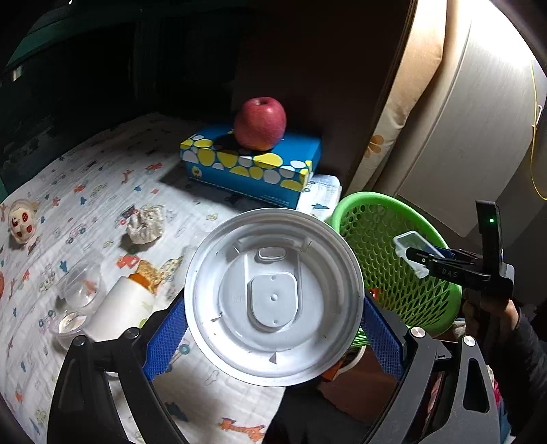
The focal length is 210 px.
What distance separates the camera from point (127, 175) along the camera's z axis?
0.374m

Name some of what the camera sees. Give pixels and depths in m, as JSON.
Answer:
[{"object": "tabletop", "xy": [102, 191], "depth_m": 0.334}, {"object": "round white plastic lid", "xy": [273, 294], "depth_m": 0.107}]

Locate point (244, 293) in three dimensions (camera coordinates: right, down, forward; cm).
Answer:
(-1.5, 3.2, 10.8)

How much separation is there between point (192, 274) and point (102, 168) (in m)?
0.510

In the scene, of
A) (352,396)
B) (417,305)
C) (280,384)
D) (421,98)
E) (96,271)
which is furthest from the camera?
(352,396)

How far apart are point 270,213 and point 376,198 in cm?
31.5

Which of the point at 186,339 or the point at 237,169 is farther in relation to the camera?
the point at 237,169

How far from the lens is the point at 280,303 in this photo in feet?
0.342

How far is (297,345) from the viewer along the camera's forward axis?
9.7 cm

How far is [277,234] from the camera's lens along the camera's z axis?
117 millimetres

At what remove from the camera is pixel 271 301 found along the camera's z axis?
0.343 feet

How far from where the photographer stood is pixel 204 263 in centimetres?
10.6

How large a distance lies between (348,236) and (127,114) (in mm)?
826

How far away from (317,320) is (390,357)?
0.046 meters

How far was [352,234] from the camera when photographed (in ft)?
1.352

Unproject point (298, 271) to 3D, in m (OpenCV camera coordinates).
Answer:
(0.014, 0.022, 0.114)

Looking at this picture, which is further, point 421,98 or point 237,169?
point 421,98

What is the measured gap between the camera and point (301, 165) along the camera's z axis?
30.4cm
